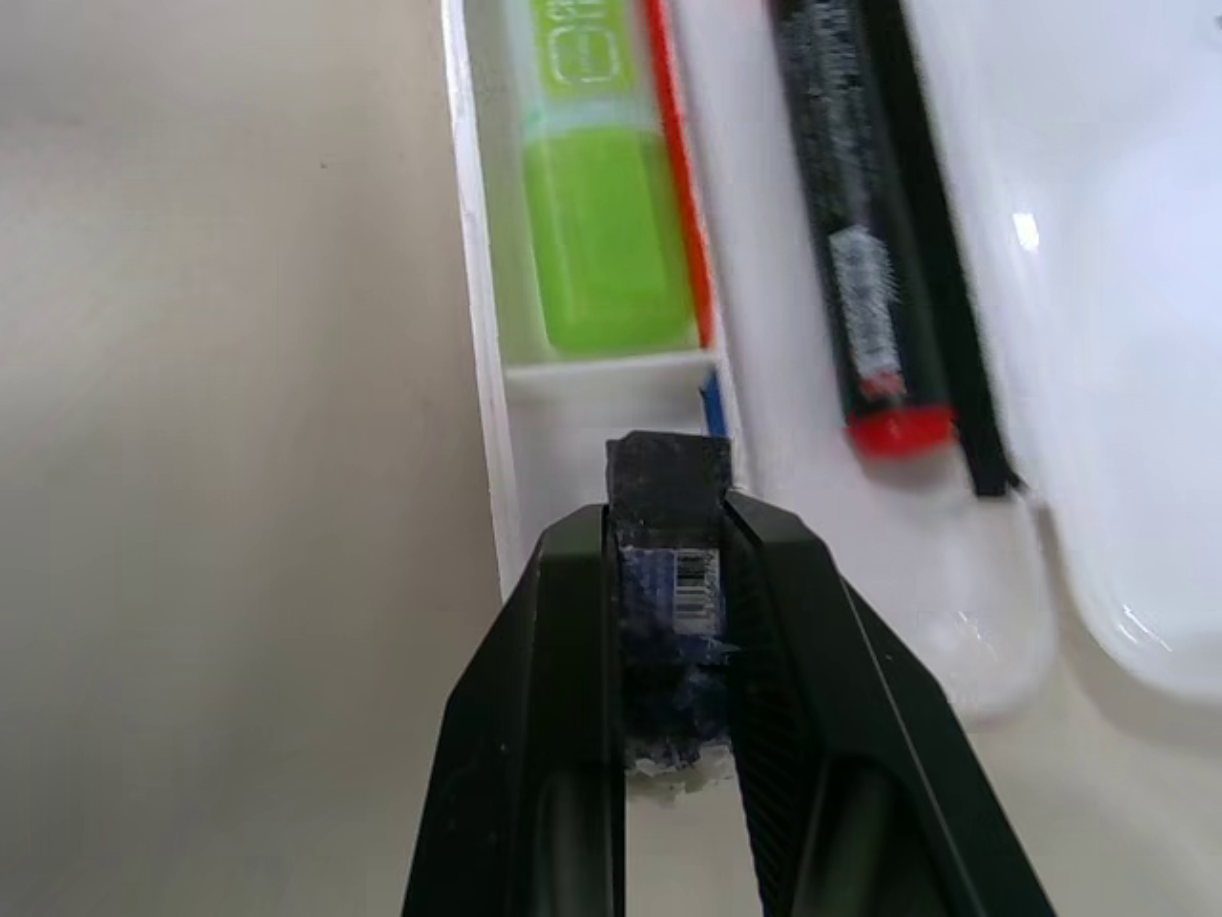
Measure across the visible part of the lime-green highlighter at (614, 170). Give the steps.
Physical size: about 2.5 cm
Edges: (526, 183), (669, 162)
Size in the image = sqrt((669 - 526)^2 + (183 - 162)^2) = 145 px
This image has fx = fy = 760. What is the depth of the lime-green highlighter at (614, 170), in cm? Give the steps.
Distance from the camera = focal length * physical size / size in the image = 760 * 2.5 / 145 = 13.1 cm
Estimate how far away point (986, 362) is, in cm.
12.9
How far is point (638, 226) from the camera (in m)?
0.125
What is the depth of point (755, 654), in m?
0.071
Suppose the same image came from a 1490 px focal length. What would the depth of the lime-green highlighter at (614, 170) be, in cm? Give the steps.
Distance from the camera = focal length * physical size / size in the image = 1490 * 2.5 / 145 = 25.7 cm
